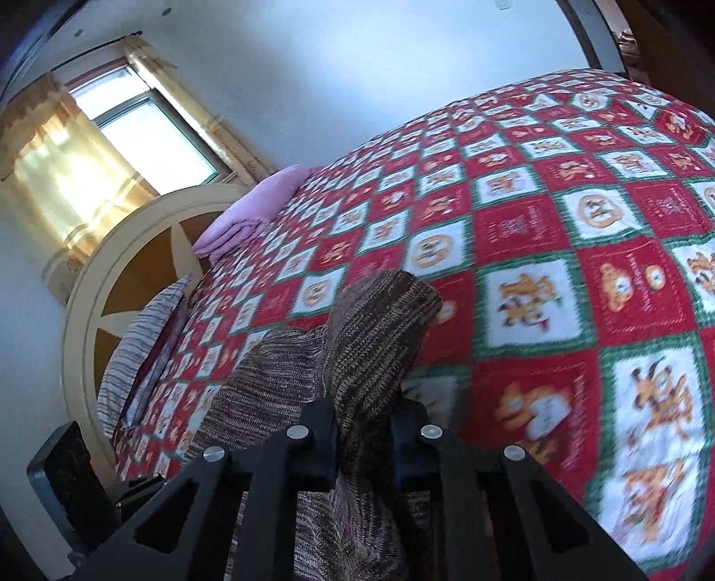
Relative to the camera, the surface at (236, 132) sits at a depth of 54.0 in.
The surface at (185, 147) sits 52.9 in from the camera.
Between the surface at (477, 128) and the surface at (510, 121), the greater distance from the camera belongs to the surface at (477, 128).
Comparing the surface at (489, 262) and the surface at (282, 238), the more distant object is the surface at (282, 238).
